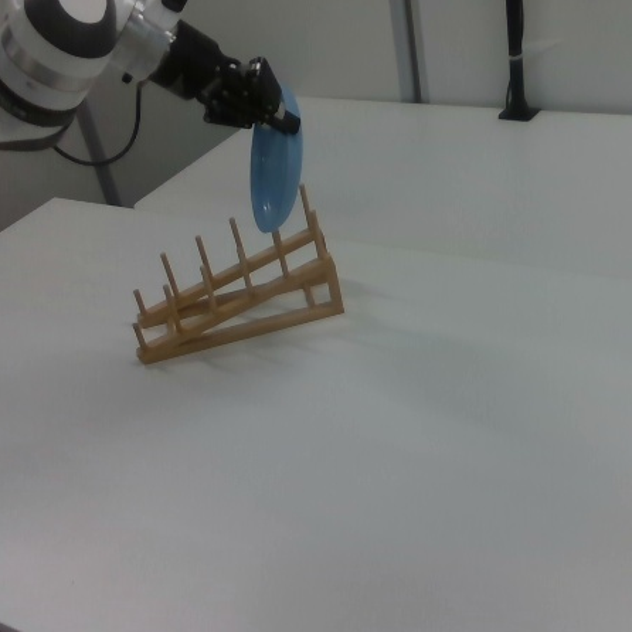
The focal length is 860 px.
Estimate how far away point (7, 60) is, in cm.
81.5
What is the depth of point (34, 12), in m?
0.789
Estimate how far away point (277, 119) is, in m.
1.024
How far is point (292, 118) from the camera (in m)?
1.030
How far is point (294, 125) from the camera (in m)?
1.036
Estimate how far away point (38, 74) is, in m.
0.814
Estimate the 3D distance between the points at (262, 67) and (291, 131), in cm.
10.5
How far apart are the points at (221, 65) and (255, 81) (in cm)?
4.0
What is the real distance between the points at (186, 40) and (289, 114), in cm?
15.1
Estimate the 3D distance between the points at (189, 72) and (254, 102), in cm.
8.6
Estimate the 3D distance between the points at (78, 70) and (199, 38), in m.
0.168
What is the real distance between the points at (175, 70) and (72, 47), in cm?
14.8
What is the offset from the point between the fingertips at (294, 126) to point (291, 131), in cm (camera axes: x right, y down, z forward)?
-0.3, 0.5, 0.0
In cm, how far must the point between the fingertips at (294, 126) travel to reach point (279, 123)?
2.4
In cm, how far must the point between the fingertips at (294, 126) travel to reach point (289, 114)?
2.4
